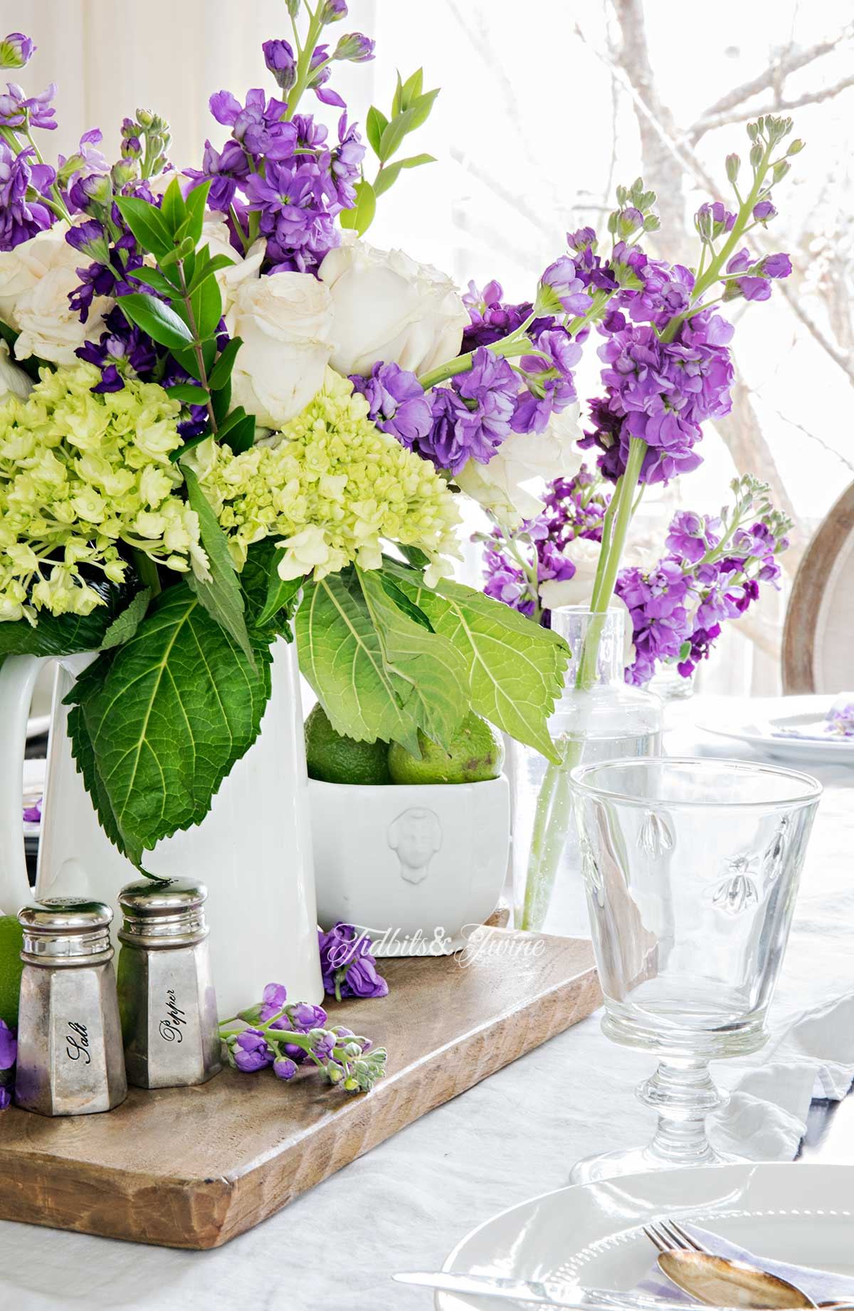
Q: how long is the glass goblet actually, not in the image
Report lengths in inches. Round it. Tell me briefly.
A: It's about 6 inches long.
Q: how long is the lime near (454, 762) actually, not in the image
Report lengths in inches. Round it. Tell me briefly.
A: It's about 2 inches long.
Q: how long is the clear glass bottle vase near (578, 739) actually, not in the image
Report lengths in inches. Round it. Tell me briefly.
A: It's about 7 inches long.
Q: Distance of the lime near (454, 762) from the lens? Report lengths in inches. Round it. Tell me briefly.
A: It's 40 inches away.
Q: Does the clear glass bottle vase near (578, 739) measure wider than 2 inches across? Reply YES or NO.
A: YES.
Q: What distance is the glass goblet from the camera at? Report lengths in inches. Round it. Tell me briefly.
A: Approximately 31 inches.
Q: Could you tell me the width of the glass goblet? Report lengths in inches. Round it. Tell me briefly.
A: Just about 3 inches.
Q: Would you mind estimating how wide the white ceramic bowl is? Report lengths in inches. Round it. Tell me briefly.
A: Just about 4 inches.
